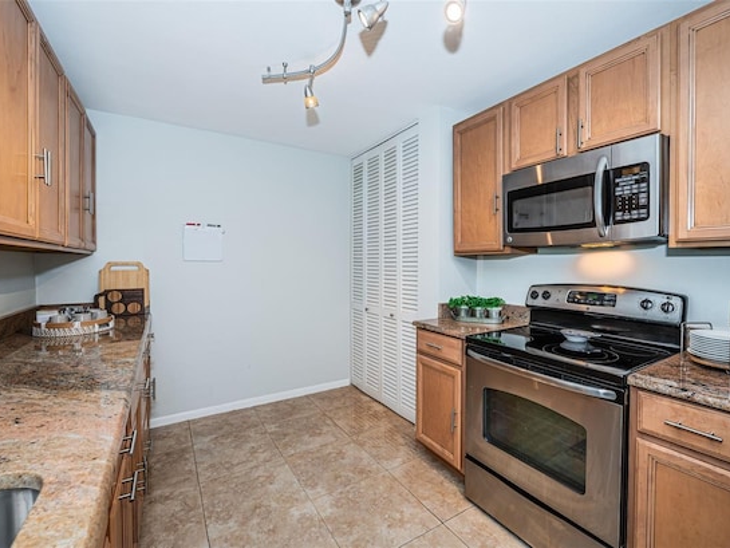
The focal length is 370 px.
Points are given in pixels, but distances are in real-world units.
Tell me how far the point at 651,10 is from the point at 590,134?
532 mm

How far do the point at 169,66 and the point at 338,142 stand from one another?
1.47 meters

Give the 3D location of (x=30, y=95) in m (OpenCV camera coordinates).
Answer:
(-1.20, -0.64, 1.37)

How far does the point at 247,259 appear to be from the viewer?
129 inches

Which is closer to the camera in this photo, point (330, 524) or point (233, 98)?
point (330, 524)

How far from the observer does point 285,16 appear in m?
1.67

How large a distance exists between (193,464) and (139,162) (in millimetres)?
2196

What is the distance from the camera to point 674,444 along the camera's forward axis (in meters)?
1.20

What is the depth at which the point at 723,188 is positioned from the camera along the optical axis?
1.33 m

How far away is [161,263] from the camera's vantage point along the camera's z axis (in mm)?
2941

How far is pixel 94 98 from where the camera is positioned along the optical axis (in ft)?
8.23

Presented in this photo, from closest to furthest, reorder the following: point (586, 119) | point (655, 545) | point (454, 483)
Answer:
point (655, 545)
point (586, 119)
point (454, 483)

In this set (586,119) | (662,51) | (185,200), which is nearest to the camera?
(662,51)

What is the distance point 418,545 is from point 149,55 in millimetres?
2799

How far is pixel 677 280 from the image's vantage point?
1.72 m

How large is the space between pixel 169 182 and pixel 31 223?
1717 millimetres

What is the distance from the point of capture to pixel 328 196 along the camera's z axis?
3648mm

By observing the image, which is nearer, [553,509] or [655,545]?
[655,545]

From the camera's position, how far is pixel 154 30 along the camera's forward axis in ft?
5.86

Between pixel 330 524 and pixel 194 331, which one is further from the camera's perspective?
pixel 194 331

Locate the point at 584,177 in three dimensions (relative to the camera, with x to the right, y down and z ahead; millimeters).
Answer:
(1067, -468, 1739)

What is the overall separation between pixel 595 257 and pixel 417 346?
3.87 feet

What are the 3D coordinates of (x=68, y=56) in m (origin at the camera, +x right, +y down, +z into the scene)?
(-1.56, -1.15, 2.01)
